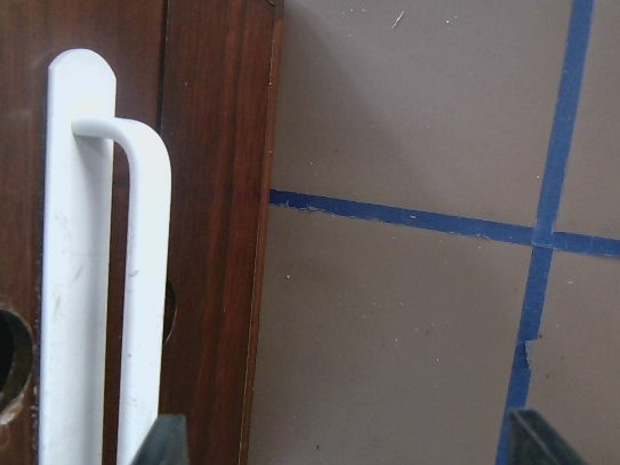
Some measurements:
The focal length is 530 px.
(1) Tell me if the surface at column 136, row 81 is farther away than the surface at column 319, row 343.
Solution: nope
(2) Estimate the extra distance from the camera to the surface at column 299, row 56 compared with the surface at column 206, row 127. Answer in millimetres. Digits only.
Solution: 64
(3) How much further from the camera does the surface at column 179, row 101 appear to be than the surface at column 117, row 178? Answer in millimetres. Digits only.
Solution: 31
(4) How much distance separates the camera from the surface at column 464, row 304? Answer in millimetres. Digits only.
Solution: 292
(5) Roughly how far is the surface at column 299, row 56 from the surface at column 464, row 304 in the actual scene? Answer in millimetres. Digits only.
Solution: 173
